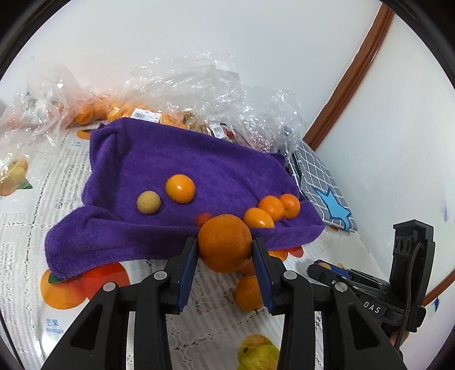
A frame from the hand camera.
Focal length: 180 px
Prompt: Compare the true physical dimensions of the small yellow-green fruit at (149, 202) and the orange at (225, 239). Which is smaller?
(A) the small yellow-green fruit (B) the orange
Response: A

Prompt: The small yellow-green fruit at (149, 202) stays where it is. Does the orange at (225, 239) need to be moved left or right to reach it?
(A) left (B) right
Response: A

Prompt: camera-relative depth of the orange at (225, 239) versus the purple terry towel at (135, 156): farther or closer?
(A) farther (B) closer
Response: B

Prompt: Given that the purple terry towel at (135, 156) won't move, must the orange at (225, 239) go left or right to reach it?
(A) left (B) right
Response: A

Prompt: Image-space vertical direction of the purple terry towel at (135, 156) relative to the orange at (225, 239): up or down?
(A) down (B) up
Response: B

